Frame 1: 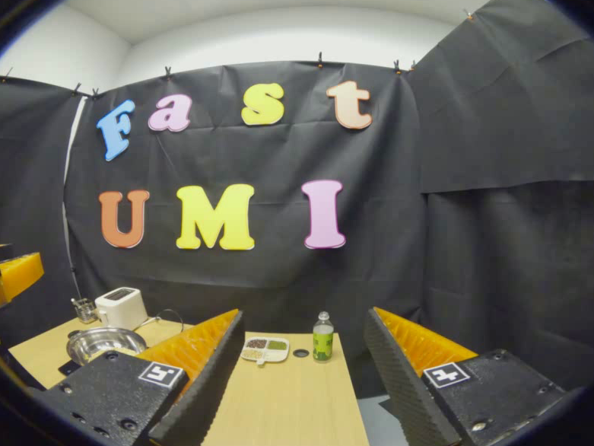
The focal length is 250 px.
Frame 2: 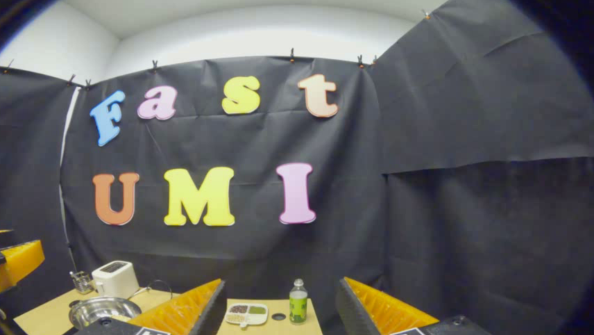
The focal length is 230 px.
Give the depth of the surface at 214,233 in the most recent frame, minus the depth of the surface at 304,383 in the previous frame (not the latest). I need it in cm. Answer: 40
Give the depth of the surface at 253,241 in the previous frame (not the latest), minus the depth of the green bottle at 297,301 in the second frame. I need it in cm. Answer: 42
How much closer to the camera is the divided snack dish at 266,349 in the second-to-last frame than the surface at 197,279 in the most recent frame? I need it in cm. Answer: 16
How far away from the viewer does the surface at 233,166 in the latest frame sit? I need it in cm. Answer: 104
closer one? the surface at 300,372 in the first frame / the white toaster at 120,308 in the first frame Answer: surface at 300,372 in the first frame
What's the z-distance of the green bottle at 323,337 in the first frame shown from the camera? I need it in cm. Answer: 64
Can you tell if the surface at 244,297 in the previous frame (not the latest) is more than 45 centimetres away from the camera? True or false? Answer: True
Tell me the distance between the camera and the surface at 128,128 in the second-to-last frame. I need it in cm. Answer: 96
